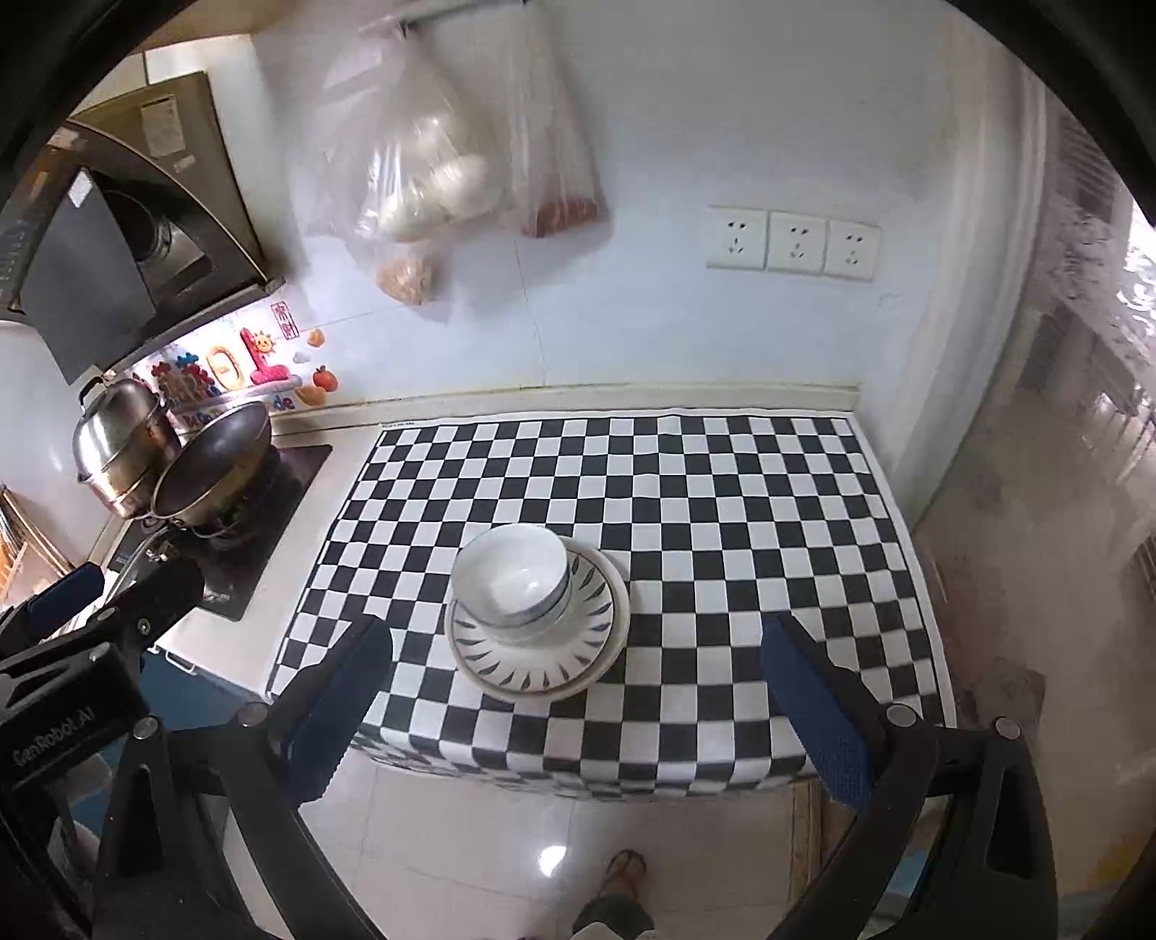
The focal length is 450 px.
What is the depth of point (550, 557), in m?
0.42
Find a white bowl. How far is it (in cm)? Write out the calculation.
Location: (511, 575)
Endpoints: (474, 618), (557, 536)
Size in pixels = √((557 - 474)² + (618 - 536)²) = 117 px
True size ≈ 11.1 cm
Distance from the camera = focal length · true size / size in pixels = 450 · 11.1 / 117 = 42.7 cm
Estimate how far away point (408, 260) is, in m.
0.56
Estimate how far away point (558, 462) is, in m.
0.69
